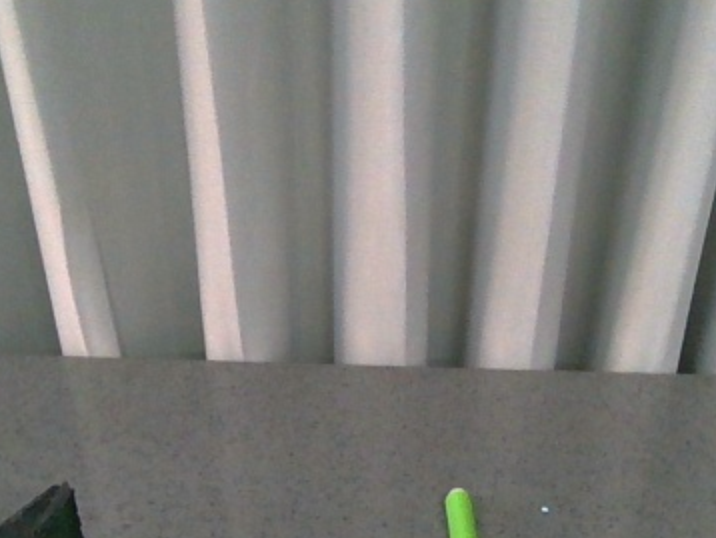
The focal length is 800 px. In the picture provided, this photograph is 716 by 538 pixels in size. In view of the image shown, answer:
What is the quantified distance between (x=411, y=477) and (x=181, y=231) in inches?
10.96

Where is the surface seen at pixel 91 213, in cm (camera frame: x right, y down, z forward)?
(-20.9, -4.3, 62.2)

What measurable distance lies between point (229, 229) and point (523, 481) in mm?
281

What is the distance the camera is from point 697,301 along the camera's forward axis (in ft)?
2.168

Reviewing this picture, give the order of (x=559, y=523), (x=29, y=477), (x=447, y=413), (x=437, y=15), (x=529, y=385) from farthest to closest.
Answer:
(x=529, y=385), (x=447, y=413), (x=437, y=15), (x=29, y=477), (x=559, y=523)

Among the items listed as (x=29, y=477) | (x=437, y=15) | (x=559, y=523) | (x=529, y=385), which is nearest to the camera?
(x=559, y=523)

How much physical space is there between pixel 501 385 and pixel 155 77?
1.163ft

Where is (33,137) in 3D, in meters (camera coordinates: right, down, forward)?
(-0.233, -0.094, 0.570)

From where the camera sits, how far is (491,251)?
0.628 meters

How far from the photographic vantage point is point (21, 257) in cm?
67.5

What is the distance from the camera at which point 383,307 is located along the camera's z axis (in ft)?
2.098

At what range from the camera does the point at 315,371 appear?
0.651 m

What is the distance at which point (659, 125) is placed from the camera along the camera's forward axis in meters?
0.576

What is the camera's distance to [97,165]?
611 millimetres

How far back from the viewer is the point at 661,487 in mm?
517

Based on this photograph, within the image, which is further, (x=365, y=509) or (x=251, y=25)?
(x=251, y=25)

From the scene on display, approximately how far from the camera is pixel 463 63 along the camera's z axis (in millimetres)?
593

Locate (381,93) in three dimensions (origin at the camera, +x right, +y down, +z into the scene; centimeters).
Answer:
(1.5, -12.0, 55.9)

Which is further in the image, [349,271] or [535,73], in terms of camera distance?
[349,271]

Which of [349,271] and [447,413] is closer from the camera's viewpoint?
[447,413]

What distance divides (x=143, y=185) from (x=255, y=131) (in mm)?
109

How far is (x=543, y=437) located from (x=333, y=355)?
20.6cm

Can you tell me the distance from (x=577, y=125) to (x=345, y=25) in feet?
0.576
